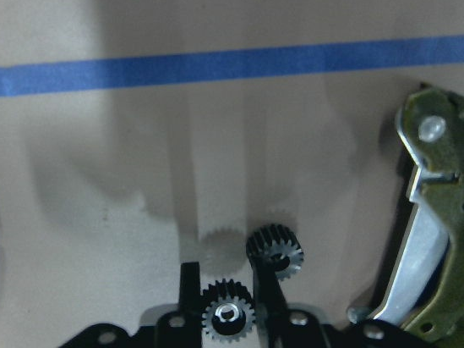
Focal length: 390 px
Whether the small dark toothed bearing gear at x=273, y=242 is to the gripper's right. yes
